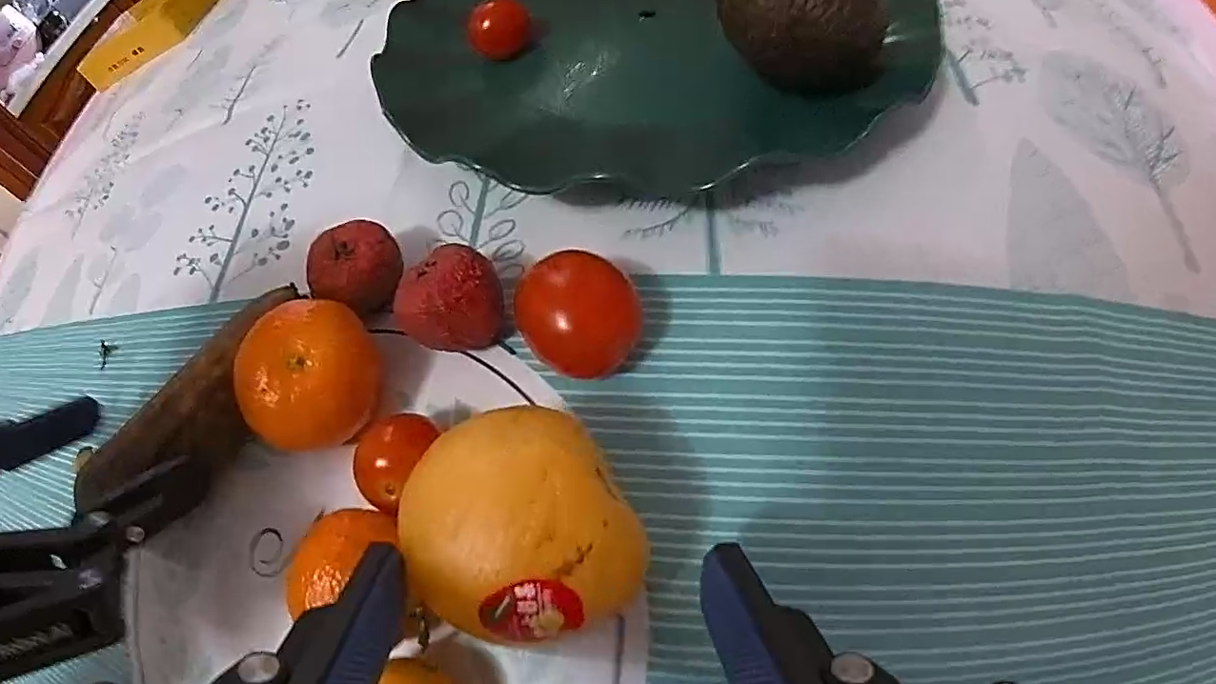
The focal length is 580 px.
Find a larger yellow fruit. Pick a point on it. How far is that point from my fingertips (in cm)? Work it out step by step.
Where the fingertips would meet: at (558, 560), depth ~ 12.9 cm
Larger yellow fruit: at (521, 542), depth ~ 10.6 cm
Ahead = object depth - fingertip depth = 10.6 - 12.9 = -2.3 cm
Right of the fingertips ~ -0.7 cm
Down from the fingertips ~ -1.0 cm
Total distance = sqrt(ahead**2 + right**2 + down**2) = sqrt((-2.3)**2 + (-0.7)**2 + (-1.0)**2) = 2.6 cm
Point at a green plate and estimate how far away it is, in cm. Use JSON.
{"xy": [633, 90], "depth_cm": 19.5}
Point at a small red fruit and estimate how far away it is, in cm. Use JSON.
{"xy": [500, 22], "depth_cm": 20.5}
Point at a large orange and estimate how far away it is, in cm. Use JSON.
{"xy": [310, 366], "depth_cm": 15.1}
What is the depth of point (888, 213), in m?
0.158
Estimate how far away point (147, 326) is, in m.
0.236
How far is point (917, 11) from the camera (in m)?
0.158
